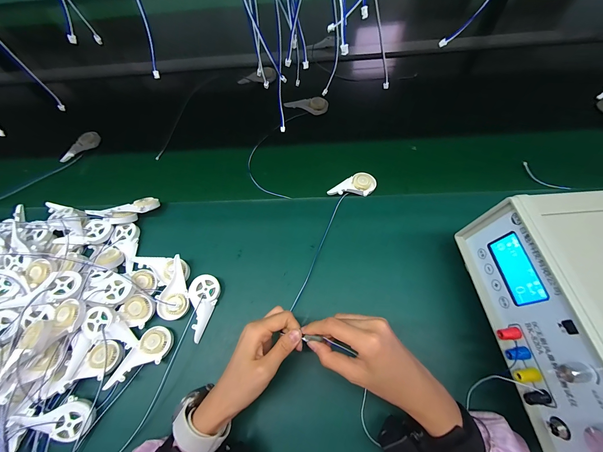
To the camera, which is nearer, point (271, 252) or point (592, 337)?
point (592, 337)

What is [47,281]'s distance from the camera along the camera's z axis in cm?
37.9

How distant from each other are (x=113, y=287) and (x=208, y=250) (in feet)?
0.47

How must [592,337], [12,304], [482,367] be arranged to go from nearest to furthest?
[592,337], [482,367], [12,304]

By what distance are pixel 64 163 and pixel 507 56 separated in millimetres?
1370

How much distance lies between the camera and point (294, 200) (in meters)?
0.47

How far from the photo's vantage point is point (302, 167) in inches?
20.75

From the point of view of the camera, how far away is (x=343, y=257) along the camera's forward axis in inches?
16.64

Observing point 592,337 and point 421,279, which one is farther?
point 421,279

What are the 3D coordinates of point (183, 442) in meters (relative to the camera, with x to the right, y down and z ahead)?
(-0.123, 0.227, 0.271)

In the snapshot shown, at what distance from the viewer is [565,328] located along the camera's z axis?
0.24 meters

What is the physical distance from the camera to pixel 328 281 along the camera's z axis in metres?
0.41

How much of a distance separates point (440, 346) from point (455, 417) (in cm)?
10.7

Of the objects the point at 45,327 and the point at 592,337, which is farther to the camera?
the point at 45,327

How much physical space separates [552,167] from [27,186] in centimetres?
110.8

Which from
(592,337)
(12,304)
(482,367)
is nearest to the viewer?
(592,337)

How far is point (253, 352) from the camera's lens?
27.5 cm

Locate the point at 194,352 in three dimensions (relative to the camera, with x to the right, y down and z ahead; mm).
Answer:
(-154, 181, 372)

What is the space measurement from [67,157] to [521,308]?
0.82m

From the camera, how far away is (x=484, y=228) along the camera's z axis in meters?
0.32

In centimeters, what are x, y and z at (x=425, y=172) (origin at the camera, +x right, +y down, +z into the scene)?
(22.9, -9.8, 47.9)

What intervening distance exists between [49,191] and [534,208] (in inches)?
32.47

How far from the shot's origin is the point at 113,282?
0.39 metres
